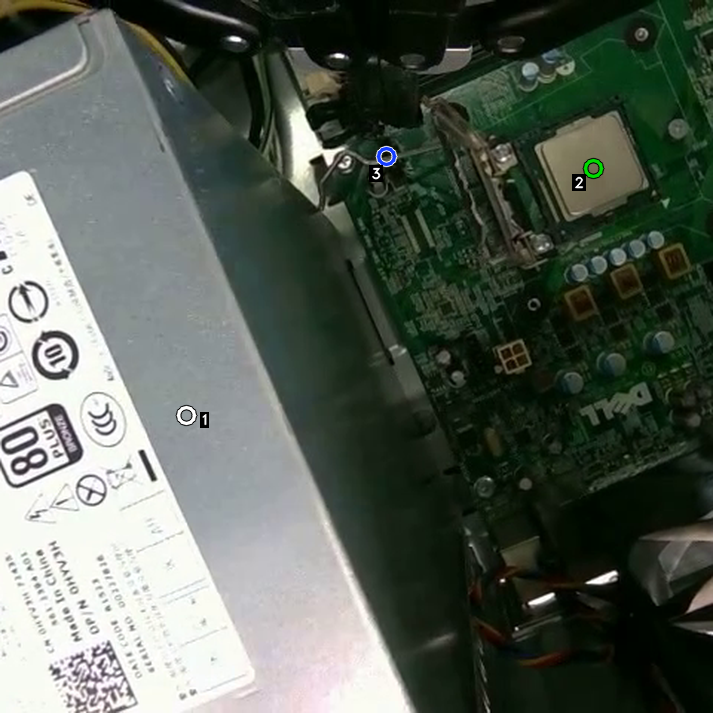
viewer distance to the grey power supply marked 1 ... 8 cm
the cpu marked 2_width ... 3 cm
